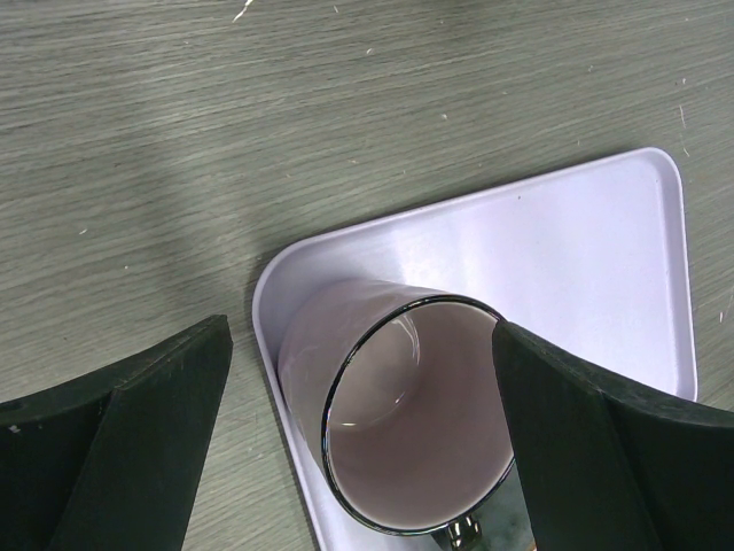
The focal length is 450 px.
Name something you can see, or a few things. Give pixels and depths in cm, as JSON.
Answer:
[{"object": "mauve-pink cup", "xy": [419, 442], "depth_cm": 22.6}]

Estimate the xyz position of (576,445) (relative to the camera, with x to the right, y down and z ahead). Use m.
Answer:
(0.043, 0.034, 0.091)

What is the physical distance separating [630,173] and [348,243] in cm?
21.4

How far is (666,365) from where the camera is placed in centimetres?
34.7

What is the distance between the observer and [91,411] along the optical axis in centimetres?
7.4

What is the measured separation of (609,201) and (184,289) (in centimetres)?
27.4

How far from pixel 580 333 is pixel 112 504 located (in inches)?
11.72

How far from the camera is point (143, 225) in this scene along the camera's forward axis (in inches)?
7.75

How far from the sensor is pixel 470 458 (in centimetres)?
19.8

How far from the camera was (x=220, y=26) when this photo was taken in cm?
20.1

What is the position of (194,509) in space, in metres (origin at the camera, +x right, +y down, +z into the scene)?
(-0.085, 0.114, 0.218)

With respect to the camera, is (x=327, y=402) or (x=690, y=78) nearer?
(x=327, y=402)

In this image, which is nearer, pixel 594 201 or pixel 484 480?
pixel 484 480

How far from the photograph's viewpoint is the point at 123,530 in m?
0.085

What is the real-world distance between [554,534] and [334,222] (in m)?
0.168

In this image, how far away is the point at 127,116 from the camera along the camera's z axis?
0.623 feet

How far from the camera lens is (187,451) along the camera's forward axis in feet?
0.372

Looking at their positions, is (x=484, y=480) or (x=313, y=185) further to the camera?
(x=313, y=185)
